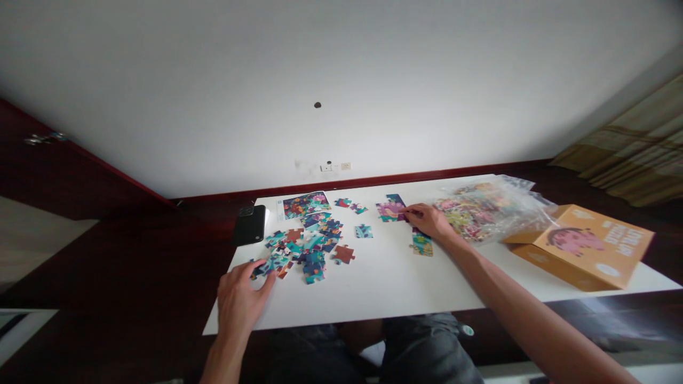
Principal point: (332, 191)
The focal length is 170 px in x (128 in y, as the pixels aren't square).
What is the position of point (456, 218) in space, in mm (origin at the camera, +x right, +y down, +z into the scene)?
(334, 96, 445)

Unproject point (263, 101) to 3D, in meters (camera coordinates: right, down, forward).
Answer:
(-0.546, -0.934, 1.306)

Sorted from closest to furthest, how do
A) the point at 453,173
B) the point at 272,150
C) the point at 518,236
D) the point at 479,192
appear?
the point at 518,236 < the point at 479,192 < the point at 272,150 < the point at 453,173

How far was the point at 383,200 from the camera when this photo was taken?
0.55 meters

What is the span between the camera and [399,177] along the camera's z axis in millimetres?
1561

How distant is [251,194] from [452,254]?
1754 millimetres

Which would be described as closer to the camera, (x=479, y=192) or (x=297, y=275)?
(x=297, y=275)

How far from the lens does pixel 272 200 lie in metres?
0.62

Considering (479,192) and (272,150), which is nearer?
(479,192)

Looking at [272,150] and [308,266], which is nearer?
[308,266]

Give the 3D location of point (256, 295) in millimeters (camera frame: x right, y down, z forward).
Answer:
(-141, 255, 306)

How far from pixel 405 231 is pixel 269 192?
148.6 centimetres

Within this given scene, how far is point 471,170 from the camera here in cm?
161.0

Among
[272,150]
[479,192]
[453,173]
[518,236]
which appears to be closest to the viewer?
[518,236]

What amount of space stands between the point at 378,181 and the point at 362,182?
0.511 feet

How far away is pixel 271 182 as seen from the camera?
158.7 centimetres

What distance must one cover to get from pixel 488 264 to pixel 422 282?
5.34 inches

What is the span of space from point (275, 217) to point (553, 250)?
2.177 ft

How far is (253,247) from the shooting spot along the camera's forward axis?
45.9cm

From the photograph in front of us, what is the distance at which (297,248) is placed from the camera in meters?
0.44

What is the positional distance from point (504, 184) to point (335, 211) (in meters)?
0.49

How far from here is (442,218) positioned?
41.8cm

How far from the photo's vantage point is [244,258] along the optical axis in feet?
1.42
